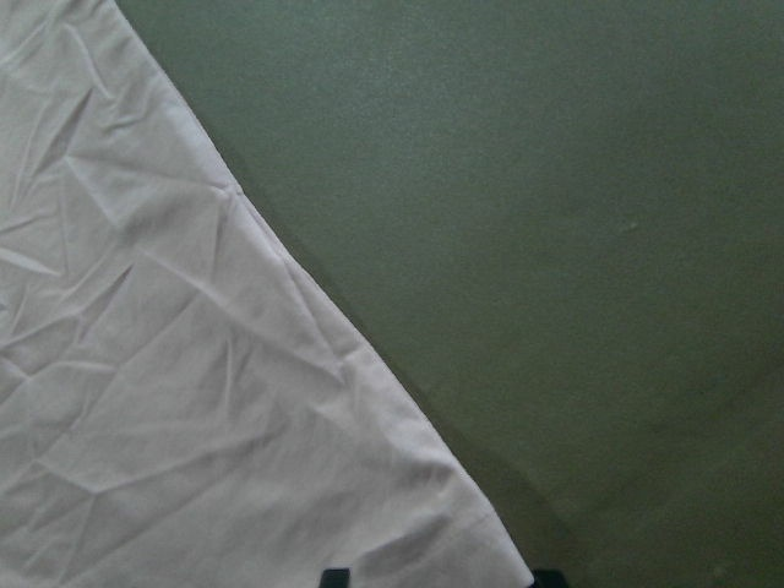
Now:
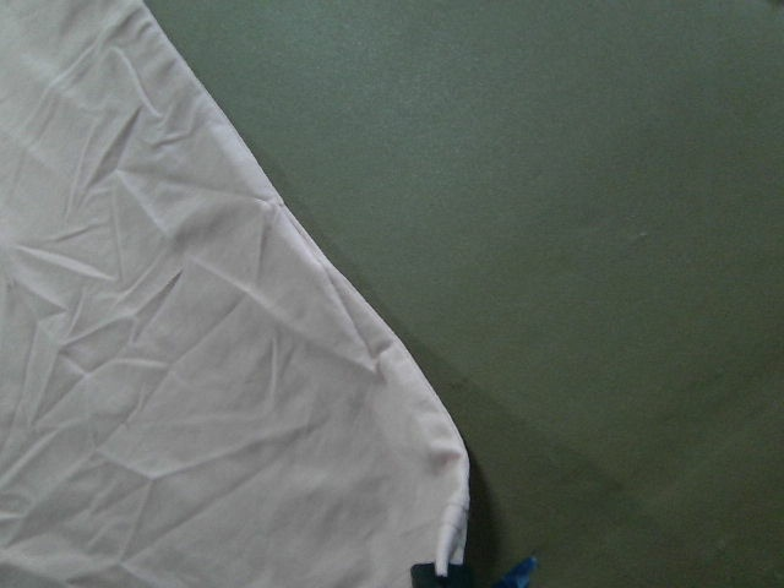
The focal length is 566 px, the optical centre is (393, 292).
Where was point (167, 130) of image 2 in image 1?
[119, 113]
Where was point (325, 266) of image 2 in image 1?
[285, 260]
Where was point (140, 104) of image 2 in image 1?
[92, 85]
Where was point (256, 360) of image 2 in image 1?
[210, 363]
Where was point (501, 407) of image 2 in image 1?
[476, 416]
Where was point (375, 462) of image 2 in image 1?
[337, 476]
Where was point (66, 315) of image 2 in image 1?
[8, 313]
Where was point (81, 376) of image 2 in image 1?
[22, 380]
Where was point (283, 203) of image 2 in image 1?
[242, 192]
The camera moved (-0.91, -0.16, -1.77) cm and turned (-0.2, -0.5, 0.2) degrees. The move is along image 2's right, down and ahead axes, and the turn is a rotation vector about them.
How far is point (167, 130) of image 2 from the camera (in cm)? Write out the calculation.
In image 1: (119, 113)
Lens distortion: small
Without the rotation = (119, 113) rotated by (0.2, 0.5, -0.2) degrees = (124, 113)
Disparity in x = 124 − 167 = -43 px
Pixels from centre = 124 − 393 = -269 px
Depth = (focal length × move right − pixels from centre × move ahead) / disparity = (566 × (-0.91) − (-269) × (-1.77)) / (-43) = (-515.06 − 476.13) / (-43) = -991.19 / (-43) = 23.1 cm
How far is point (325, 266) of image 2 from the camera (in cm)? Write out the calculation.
In image 1: (285, 260)
Lens distortion: small
Without the rotation = (285, 260) rotated by (0.2, 0.5, -0.2) degrees = (290, 258)
Disparity in x = 290 − 325 = -35 px
Pixels from centre = 290 − 393 = -103 px
Depth = (focal length × move right − pixels from centre × move ahead) / disparity = (566 × (-0.91) − (-103) × (-1.77)) / (-35) = (-515.06 − 182.31) / (-35) = -697.37 / (-35) = 19.9 cm
